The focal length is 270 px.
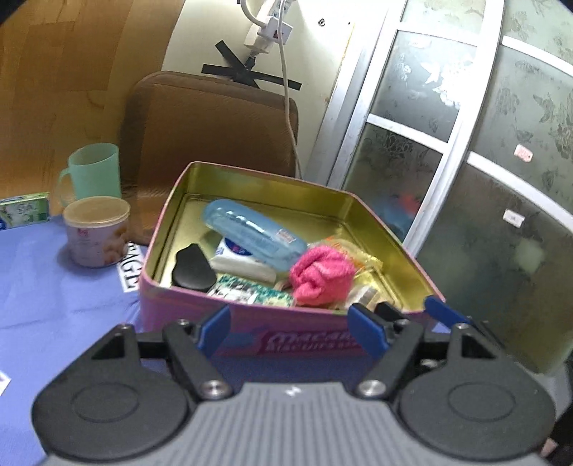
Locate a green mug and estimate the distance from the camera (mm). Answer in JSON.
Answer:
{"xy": [94, 173], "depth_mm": 269}

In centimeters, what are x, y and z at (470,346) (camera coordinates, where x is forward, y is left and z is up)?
(7.7, -6.4, -3.6)

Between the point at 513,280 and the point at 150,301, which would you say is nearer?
the point at 150,301

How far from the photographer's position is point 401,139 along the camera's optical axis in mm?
523

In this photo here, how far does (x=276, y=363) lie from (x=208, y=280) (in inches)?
3.93

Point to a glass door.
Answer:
(484, 143)

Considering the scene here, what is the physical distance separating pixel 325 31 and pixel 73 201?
606 millimetres

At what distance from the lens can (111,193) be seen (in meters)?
0.309

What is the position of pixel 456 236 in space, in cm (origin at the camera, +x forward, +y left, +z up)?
(43.6, -30.5, 1.9)

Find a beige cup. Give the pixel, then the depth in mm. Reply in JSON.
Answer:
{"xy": [96, 229], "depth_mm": 217}

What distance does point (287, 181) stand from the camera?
45.1cm

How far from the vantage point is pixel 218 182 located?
42.3 cm

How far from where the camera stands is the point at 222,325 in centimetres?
12.3

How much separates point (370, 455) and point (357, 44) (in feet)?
2.348

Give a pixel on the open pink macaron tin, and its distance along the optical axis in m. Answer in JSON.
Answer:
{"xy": [251, 326], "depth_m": 0.185}

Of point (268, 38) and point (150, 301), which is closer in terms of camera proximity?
point (150, 301)

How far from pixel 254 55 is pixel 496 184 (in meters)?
0.500

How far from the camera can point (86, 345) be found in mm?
156

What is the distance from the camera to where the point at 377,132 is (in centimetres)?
56.5

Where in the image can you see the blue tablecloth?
(54,294)

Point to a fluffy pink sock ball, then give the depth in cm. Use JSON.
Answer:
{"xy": [319, 278], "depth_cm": 26.9}

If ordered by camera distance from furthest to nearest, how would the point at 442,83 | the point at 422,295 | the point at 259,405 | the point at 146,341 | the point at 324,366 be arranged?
the point at 442,83, the point at 422,295, the point at 324,366, the point at 146,341, the point at 259,405

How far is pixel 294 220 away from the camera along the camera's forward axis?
464 millimetres
